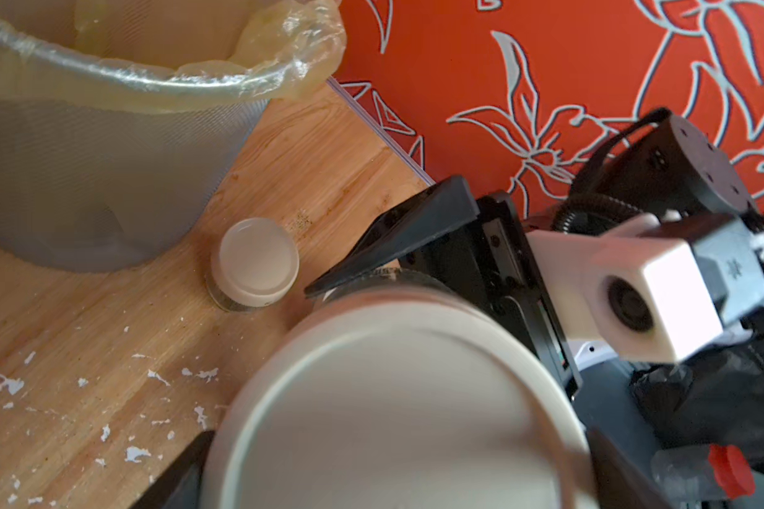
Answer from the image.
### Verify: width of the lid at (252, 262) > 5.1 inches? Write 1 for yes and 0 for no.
0

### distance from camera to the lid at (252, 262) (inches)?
About 16.0 inches

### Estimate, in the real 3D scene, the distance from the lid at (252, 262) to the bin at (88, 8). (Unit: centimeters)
About 27.0 centimeters

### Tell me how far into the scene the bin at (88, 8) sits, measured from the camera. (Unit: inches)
About 15.4 inches

